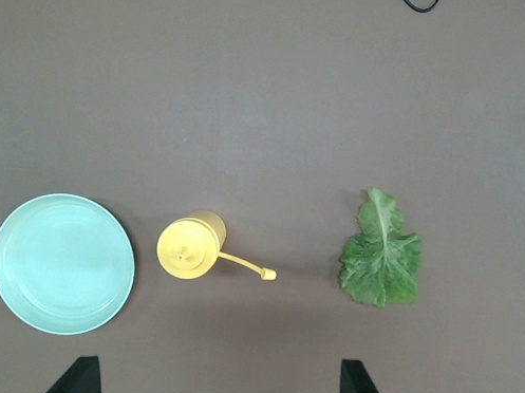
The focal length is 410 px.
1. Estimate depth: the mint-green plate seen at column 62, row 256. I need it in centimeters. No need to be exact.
58 cm
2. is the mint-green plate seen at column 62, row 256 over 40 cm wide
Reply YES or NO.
NO
